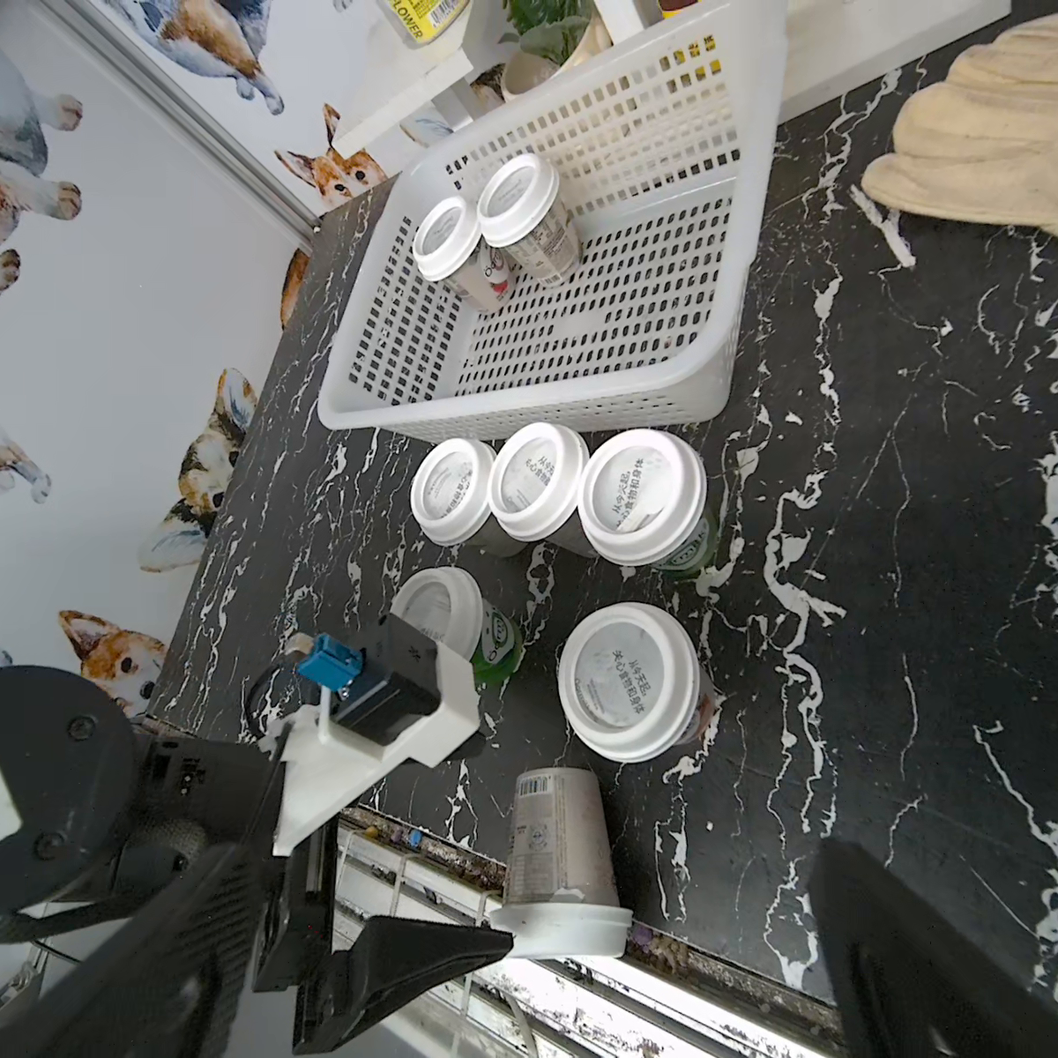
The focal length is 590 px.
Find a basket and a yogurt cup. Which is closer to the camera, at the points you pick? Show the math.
Basket: at (610, 350), depth ≈ 46.0 cm
Yogurt cup: at (640, 699), depth ≈ 28.1 cm
Compare the depths: 28.1 < 46.0
Closer: yogurt cup
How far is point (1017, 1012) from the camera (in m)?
0.063
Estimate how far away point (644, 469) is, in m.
0.326
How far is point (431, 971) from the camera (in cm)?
22.8
